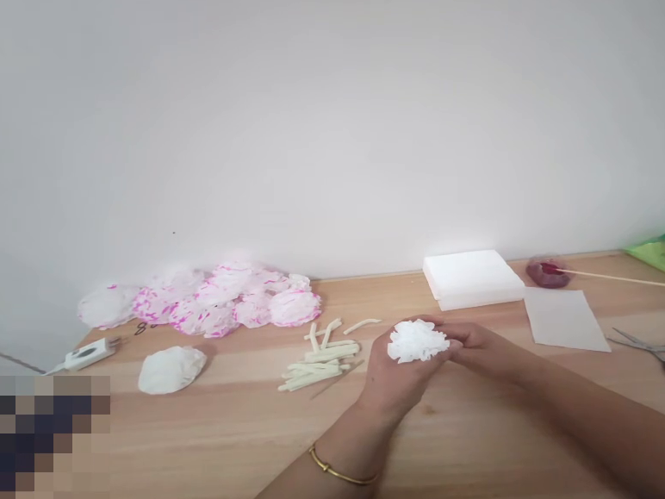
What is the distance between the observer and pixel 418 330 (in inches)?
10.66

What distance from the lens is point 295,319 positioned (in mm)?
470

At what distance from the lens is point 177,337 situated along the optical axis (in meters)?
0.549

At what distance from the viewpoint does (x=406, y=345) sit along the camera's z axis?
26.7 cm

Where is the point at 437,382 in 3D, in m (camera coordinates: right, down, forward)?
(0.142, 0.234, 0.360)

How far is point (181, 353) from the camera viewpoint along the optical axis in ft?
1.466

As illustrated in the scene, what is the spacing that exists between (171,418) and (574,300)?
63.7cm

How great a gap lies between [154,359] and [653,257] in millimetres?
838

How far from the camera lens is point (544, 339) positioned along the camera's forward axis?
36.0cm

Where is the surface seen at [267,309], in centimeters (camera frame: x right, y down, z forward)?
(-10.6, 13.3, 49.1)

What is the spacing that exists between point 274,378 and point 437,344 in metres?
0.269

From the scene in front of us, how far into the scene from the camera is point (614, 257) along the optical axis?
0.446 metres

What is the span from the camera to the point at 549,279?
0.420 metres

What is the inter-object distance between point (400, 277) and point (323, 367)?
242mm

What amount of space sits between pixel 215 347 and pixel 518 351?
1.502 ft

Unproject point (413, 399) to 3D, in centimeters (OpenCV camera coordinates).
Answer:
(8.0, 19.1, 26.4)

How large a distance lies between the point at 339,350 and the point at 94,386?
1.326ft

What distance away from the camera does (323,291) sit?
535 millimetres
